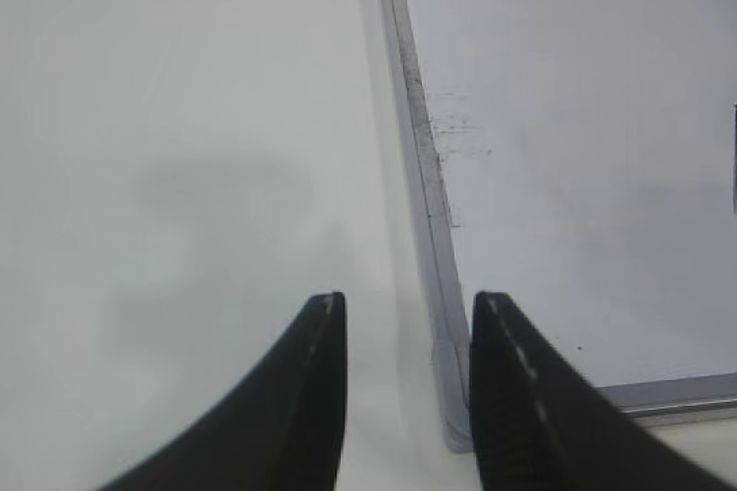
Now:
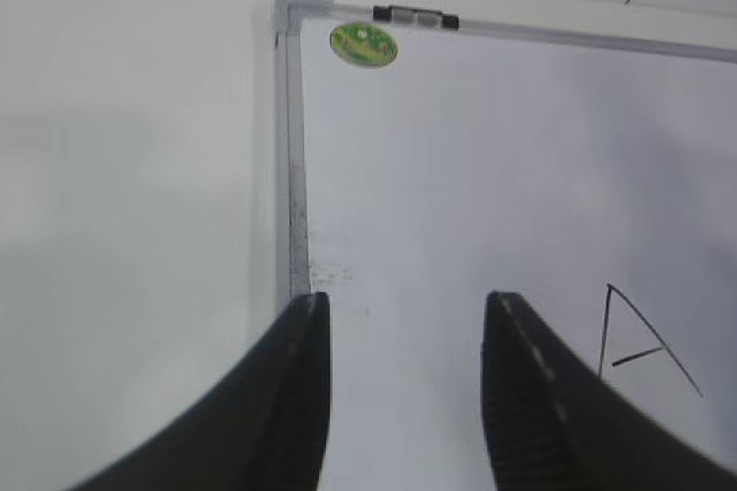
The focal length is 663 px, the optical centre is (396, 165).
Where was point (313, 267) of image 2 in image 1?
[433, 121]
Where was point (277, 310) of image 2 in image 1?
[406, 160]
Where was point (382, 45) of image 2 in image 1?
out of view
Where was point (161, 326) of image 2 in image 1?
[306, 182]
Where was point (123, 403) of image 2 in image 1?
[285, 241]
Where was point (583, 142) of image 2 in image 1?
out of view
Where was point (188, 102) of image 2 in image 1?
[301, 4]
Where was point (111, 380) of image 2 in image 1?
[272, 225]
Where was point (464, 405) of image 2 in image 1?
[595, 220]
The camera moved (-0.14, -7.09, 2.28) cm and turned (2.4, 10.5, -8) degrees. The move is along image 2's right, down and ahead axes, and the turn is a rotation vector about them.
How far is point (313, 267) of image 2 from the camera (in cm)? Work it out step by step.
In image 1: (433, 121)
Lens distortion: small
Corrected for the turn = (433, 121) rotated by (-2.4, -10.5, 8) degrees = (315, 146)
Shift in y = 146 - 267 = -121 px
Pixels from centre = 146 - 165 = -19 px
Depth = (focal length · move down - pixels from centre · move ahead) / shift = (663 · (-7.09) - (-19) · 2.28) / (-121) = (-4700.67 - (-43.32)) / (-121) = -4657.35 / (-121) = 38.5 cm
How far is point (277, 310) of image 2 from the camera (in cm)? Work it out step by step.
In image 1: (406, 160)
Lens distortion: small
Corrected for the turn = (406, 160) rotated by (-2.4, -10.5, 8) degrees = (282, 181)
Shift in y = 181 - 310 = -129 px
Pixels from centre = 181 - 165 = 16 px
Depth = (focal length · move down - pixels from centre · move ahead) / shift = (663 · (-7.09) - 16 · 2.28) / (-129) = (-4700.67 - 36.48) / (-129) = -4737.15 / (-129) = 36.7 cm
